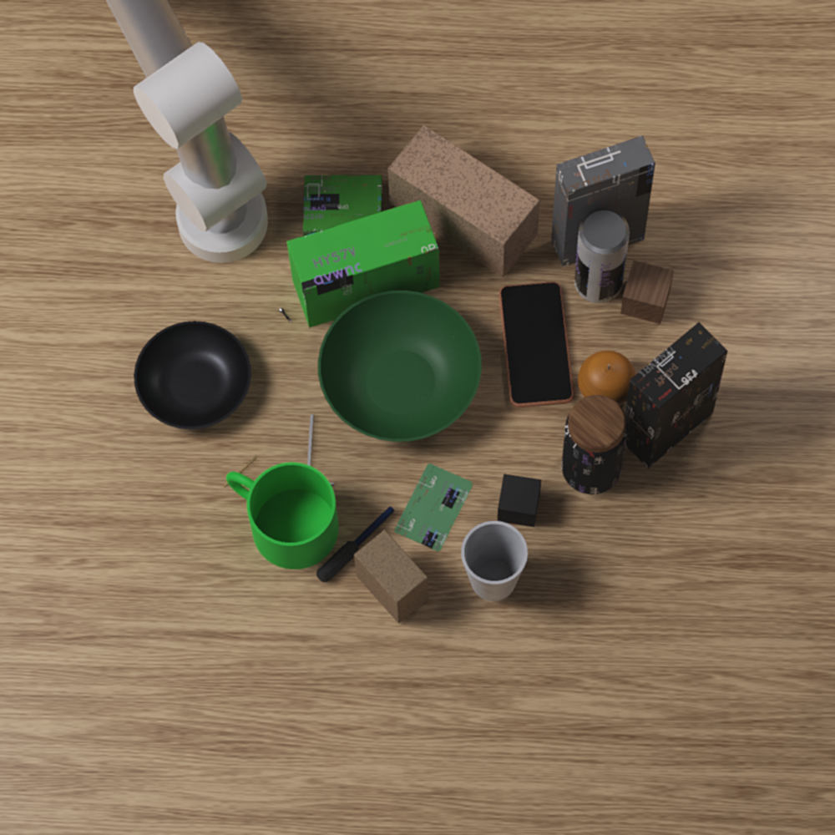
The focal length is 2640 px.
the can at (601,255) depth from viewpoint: 2.8 m
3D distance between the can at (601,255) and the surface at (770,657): 0.5 m
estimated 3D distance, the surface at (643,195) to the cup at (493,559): 0.4 m
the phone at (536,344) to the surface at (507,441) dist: 0.1 m
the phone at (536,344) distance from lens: 2.9 m
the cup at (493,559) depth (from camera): 2.8 m
